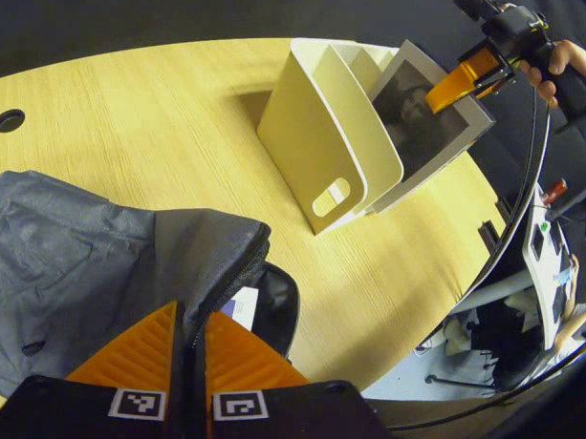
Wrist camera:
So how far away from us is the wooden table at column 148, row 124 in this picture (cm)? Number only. 41.8
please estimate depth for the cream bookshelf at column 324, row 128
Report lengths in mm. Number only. 377
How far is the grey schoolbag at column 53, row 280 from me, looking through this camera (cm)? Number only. 23.7
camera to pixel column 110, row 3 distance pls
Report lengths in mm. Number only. 321
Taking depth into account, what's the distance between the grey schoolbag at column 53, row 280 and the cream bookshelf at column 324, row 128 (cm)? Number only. 37.8
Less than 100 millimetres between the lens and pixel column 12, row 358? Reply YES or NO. NO.
